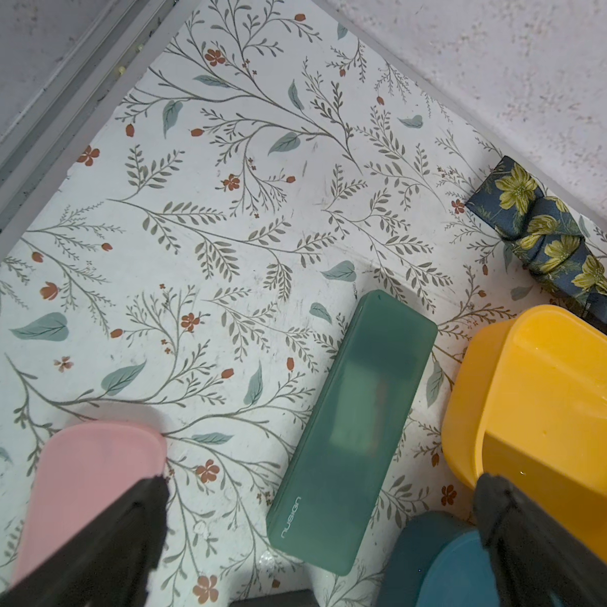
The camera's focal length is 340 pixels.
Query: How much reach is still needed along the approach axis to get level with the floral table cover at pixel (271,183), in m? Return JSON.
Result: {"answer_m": 0.244}
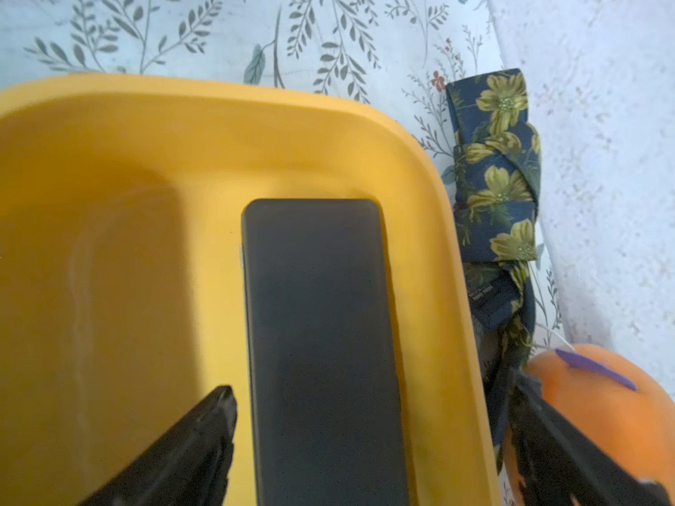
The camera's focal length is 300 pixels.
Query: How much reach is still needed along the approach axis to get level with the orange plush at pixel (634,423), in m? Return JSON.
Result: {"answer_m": 0.033}
